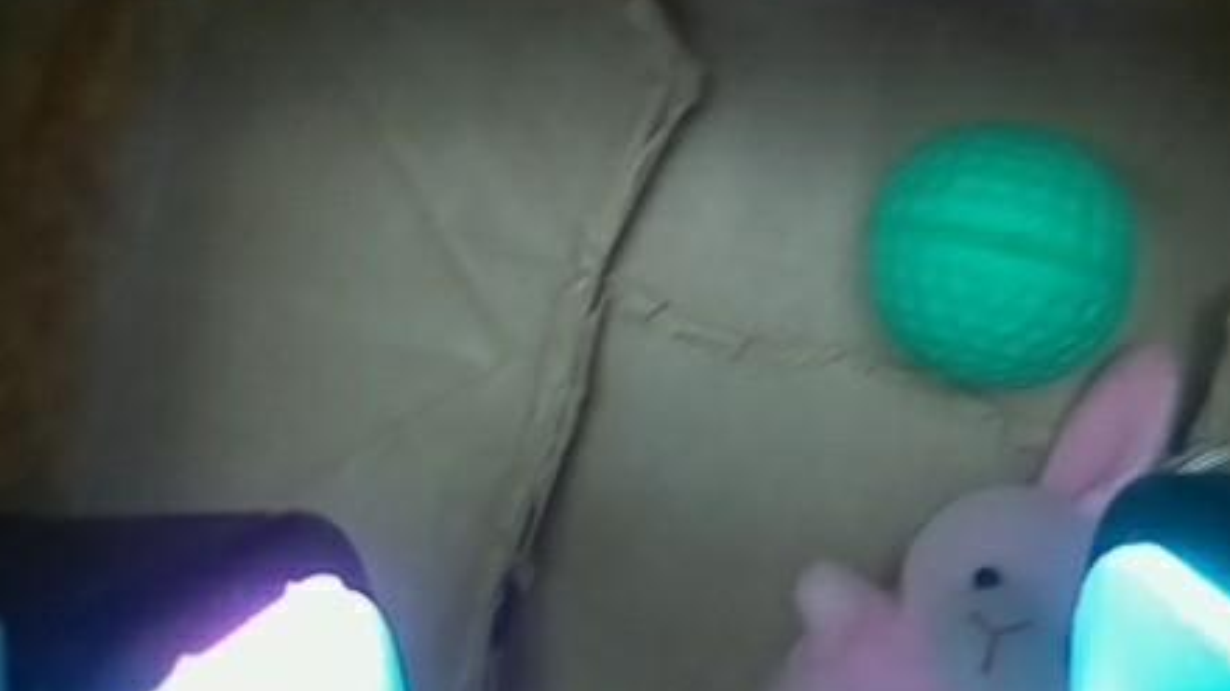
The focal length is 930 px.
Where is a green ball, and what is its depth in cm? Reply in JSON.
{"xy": [1004, 239], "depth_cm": 11.7}
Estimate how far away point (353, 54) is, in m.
0.159
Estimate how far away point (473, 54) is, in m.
0.155
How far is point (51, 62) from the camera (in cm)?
14.4
